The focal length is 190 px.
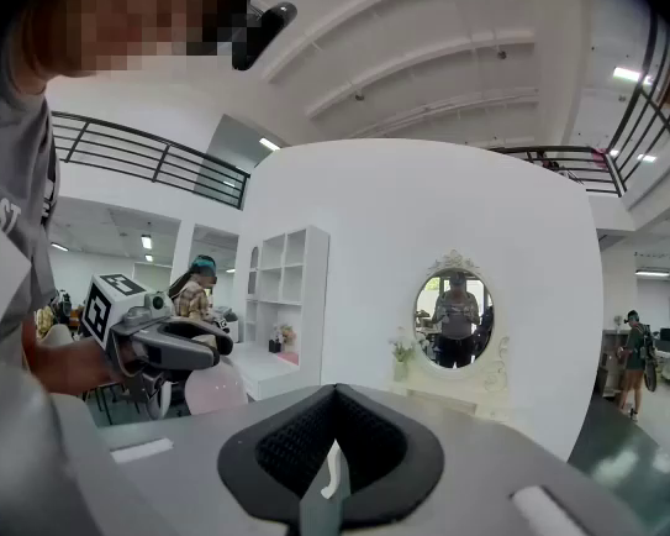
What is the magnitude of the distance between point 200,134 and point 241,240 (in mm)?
2364

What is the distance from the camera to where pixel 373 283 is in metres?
1.337

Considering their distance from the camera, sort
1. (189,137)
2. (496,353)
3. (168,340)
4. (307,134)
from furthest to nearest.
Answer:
1. (307,134)
2. (189,137)
3. (496,353)
4. (168,340)

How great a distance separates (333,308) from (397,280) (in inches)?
23.40

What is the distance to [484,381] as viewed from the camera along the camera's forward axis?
744 mm

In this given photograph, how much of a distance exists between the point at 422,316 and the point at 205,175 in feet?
12.839

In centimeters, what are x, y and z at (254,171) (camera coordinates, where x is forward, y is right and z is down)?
(312.1, -145.5, -179.7)

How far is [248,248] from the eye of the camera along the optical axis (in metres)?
2.648

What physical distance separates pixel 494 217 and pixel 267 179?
288.1 centimetres

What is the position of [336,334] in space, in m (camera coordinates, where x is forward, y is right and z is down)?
(1.473, 0.010, 0.543)

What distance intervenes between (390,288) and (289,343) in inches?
44.88

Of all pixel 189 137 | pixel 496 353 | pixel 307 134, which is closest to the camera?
pixel 496 353

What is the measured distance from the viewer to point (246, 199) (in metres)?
3.091

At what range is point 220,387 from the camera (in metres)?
0.168

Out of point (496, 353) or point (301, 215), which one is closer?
point (496, 353)

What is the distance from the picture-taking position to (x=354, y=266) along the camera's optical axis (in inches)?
57.69

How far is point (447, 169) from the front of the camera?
43.63 inches

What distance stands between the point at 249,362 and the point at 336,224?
143.3 centimetres

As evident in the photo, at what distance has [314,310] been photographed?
1.498 meters

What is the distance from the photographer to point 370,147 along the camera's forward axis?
5.162ft

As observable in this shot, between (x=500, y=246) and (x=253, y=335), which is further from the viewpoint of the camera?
(x=253, y=335)

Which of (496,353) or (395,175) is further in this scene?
(395,175)

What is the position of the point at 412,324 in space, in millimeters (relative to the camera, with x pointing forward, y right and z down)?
(1086, 490, 347)
